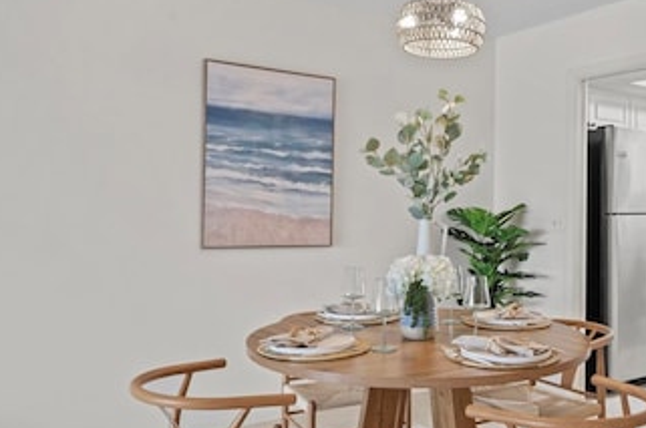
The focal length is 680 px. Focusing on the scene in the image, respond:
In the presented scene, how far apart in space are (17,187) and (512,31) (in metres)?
3.10

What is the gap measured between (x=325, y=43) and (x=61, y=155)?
158 centimetres

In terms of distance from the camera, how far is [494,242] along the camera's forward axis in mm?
4314

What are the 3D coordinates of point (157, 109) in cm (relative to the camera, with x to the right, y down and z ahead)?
(-83, -55, 373)

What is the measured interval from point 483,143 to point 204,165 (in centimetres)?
198

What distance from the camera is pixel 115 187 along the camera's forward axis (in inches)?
144

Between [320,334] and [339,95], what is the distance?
2.17m

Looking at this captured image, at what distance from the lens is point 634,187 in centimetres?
440

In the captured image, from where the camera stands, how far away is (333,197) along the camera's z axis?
13.7 feet

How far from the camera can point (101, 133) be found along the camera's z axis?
362 centimetres

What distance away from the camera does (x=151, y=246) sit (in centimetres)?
374

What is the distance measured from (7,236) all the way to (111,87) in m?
0.86

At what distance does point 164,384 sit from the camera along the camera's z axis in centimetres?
377

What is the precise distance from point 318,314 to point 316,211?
1.37 m

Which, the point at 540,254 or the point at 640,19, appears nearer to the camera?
the point at 640,19

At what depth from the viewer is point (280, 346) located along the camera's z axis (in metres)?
2.19

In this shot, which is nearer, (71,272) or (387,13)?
(71,272)

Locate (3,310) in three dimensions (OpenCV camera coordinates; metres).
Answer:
(-1.45, 0.44, 3.45)

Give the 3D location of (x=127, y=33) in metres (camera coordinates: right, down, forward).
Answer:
(-0.96, -0.92, 3.66)

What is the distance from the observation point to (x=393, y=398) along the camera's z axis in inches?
91.5
